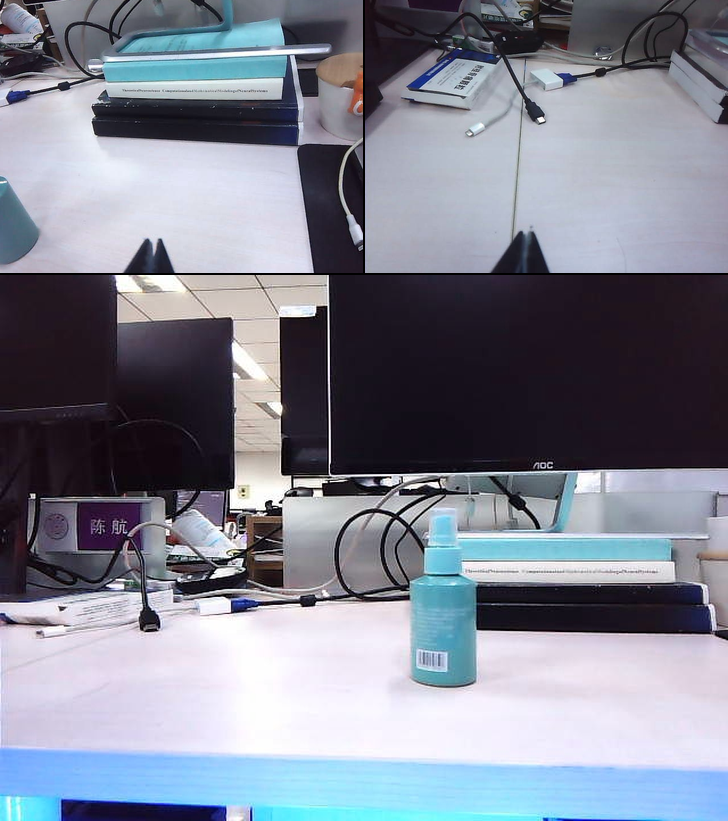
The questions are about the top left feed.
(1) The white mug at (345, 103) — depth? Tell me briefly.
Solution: About 316 mm from the camera.
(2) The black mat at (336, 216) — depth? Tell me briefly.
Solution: About 256 mm from the camera.
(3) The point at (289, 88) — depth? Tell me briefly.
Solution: About 378 mm from the camera.
